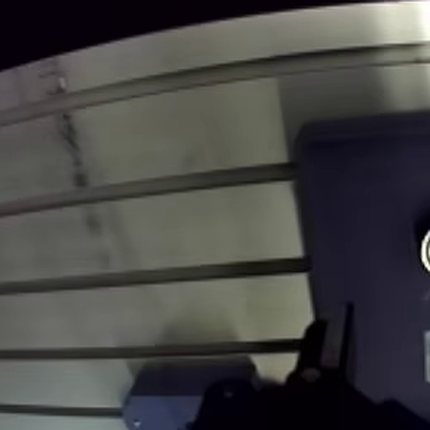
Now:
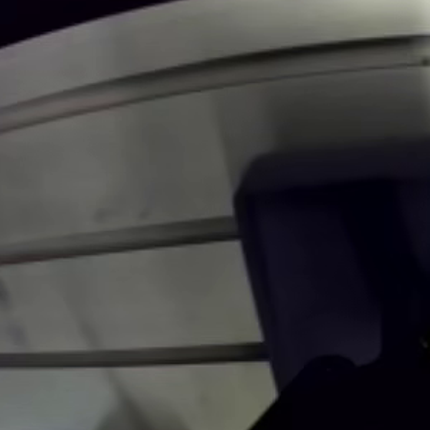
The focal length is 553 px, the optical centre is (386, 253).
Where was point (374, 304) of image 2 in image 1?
[381, 227]
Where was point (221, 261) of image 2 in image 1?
[273, 197]
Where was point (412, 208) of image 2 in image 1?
[408, 158]
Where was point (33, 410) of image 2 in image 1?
[106, 324]
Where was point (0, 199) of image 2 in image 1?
[104, 151]
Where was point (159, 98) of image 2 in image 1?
[236, 80]
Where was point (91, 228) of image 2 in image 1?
[177, 172]
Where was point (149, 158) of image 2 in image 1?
[226, 122]
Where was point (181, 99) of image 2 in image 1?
[252, 82]
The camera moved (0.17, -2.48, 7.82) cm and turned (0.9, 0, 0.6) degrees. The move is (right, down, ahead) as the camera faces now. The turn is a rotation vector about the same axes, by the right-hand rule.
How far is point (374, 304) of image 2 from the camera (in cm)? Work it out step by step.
In image 1: (381, 227)
Lens distortion: small
Without the rotation = (381, 227) rotated by (-0.9, 0, -0.6) degrees = (381, 236)
Disparity in y = 236 − 304 = -68 px
Pixels from centre = 236 − 253 = -17 px
Depth = (focal length × move down − pixels from centre × move ahead) ÷ disparity = (553 × (-2.48) − (-17) × 7.82) ÷ (-68) = (-1371.44 − (-132.94)) ÷ (-68) = -1238.5 ÷ (-68) = 18.2 cm
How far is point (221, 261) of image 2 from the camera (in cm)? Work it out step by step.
In image 1: (273, 197)
Lens distortion: too large to triangulate
Depth ≈ 17.8 cm
